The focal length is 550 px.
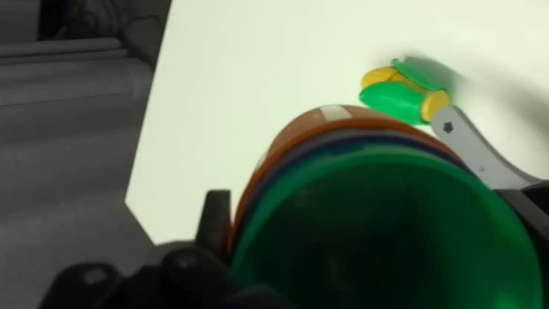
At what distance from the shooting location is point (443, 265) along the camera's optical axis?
17.6 centimetres

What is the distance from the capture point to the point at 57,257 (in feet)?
4.322

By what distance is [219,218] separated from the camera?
140mm

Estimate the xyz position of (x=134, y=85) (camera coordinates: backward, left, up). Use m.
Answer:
(-2.113, 0.546, 0.269)

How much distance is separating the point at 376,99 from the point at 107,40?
209.7cm

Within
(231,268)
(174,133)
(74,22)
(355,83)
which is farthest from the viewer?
(74,22)

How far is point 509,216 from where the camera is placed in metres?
0.143

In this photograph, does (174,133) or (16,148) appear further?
(16,148)

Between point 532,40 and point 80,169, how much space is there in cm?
144.0

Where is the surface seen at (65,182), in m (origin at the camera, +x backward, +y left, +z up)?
(-1.542, 0.597, -0.079)

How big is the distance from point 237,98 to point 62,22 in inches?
112.55

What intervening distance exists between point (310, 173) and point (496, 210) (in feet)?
0.173

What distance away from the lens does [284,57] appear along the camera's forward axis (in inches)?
22.65

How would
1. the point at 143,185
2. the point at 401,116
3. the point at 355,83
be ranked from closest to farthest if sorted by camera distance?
the point at 401,116 → the point at 355,83 → the point at 143,185

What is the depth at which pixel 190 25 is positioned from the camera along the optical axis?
695mm

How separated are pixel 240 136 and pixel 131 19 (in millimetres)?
2021

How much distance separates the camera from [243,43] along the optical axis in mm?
624

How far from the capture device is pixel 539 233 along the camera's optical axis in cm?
13.8

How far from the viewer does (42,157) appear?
1.608m

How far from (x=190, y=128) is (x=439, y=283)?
0.588m

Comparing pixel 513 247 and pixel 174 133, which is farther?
pixel 174 133

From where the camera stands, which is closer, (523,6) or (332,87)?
(523,6)

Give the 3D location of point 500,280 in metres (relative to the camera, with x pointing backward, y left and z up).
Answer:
(-0.152, -0.061, -0.034)
